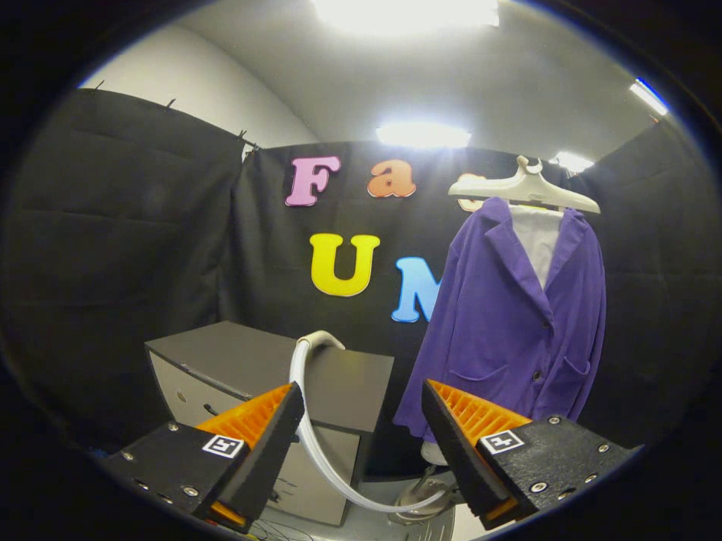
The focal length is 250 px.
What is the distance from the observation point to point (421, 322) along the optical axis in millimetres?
1009

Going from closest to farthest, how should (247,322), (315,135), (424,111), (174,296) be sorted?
1. (174,296)
2. (247,322)
3. (424,111)
4. (315,135)

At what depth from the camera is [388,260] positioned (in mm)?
1069

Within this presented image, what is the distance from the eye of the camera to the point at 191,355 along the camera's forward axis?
41.4cm

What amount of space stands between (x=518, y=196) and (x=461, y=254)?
0.210 m

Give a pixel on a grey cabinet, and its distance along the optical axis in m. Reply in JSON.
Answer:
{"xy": [222, 361], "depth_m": 0.424}

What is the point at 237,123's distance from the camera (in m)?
1.224

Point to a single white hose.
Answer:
(314, 449)

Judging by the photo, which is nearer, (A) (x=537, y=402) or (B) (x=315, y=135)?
(A) (x=537, y=402)

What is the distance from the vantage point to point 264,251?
3.655 ft

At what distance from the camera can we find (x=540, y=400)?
0.331 meters

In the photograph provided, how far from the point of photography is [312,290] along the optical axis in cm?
108.2

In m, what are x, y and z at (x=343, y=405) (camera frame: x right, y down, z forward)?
(-0.027, 0.246, 0.344)

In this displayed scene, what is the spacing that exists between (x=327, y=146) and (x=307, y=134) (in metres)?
1.636

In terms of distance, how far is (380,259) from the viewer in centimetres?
107.4

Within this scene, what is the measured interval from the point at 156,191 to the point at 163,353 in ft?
2.558

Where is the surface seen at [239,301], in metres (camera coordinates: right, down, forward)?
(-0.580, 0.166, 1.094)

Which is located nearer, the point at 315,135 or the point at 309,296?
the point at 309,296

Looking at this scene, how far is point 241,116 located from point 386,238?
55.42 inches
